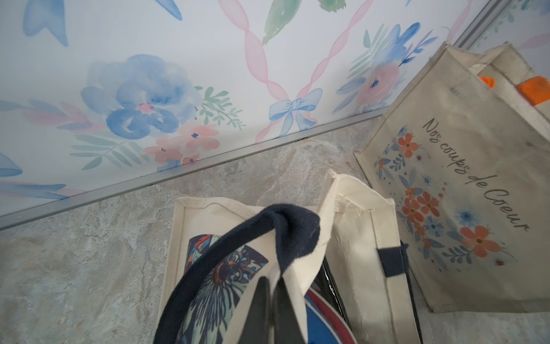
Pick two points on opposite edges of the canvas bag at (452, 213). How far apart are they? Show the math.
Real span ≈ 39.0 cm
Edge pixels: (452, 46), (452, 310)
Span in pixels = 310 - 46 = 264 px
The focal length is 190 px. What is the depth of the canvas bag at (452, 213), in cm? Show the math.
Depth = focal length × real span / span in pixels = 190 × 39.0 / 264 = 28.1 cm
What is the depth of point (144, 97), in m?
0.29
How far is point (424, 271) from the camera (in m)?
0.36
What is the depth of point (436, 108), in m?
0.29
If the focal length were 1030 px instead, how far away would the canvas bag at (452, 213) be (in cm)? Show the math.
Depth = focal length × real span / span in pixels = 1030 × 39.0 / 264 = 152.2 cm
